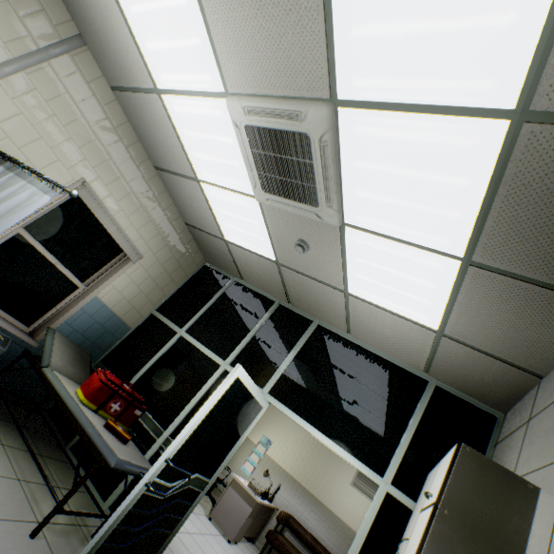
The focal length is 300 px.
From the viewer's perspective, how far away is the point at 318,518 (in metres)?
7.13

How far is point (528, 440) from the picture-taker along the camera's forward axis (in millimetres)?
2177

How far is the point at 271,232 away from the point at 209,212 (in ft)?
3.69

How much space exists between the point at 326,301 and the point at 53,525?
3.37m

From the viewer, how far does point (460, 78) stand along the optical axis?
1456mm

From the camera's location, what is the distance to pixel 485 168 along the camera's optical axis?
5.45 feet

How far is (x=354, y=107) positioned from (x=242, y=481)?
7192 mm

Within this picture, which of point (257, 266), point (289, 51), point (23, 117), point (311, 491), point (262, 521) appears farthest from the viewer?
point (311, 491)

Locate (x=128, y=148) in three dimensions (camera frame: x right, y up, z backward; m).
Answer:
(-1.91, 1.66, -3.94)

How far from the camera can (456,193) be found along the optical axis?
186cm

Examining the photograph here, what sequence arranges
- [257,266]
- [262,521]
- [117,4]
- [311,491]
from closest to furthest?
1. [117,4]
2. [257,266]
3. [262,521]
4. [311,491]

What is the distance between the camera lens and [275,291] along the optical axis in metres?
4.63

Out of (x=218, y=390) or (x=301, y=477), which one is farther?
(x=301, y=477)

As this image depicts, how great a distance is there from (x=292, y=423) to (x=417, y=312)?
6941 mm

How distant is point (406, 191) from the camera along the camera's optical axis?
6.77ft

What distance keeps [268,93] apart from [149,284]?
368 cm

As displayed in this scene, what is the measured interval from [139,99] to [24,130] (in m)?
1.18

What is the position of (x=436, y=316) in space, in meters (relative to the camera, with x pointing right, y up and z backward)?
(1.45, -0.36, -2.75)

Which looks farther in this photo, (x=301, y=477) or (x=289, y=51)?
(x=301, y=477)

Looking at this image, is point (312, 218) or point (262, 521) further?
point (262, 521)

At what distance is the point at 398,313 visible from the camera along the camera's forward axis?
10.1ft

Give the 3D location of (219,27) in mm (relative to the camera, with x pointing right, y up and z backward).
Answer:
(-389, 1711, -2078)

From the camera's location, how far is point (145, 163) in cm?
418
